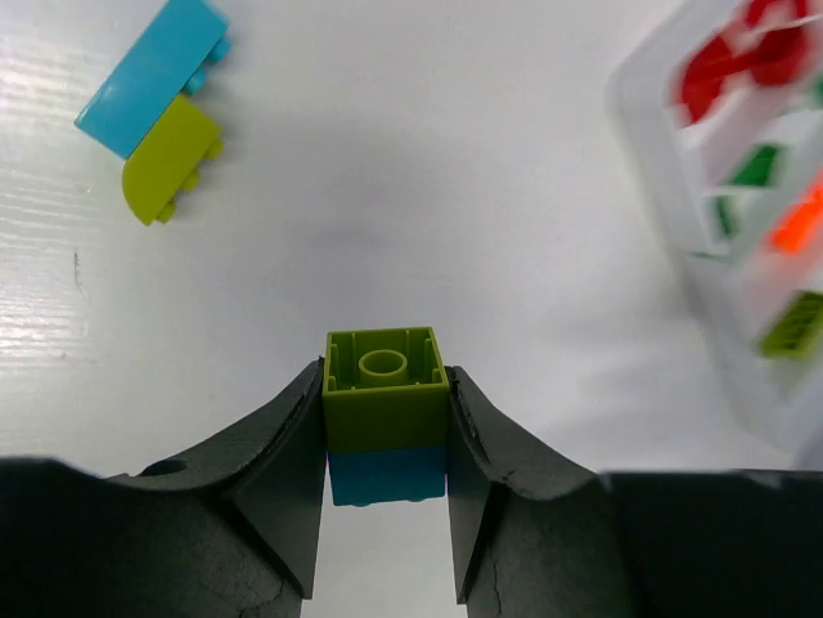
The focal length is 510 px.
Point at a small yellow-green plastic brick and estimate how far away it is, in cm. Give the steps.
Location: (161, 168)
Endpoints: (132, 210), (205, 115)
Size in pixels = √((205 − 132)² + (210 − 115)²) = 120 px
Physical size ≈ 4.5 cm
Depth = focal length × physical size / size in pixels = 510 × 4.5 / 120 = 19.1 cm
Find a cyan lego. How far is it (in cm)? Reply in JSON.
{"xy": [184, 37], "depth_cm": 18.0}
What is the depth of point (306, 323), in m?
0.27
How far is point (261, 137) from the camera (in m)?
0.23
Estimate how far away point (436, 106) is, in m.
0.26
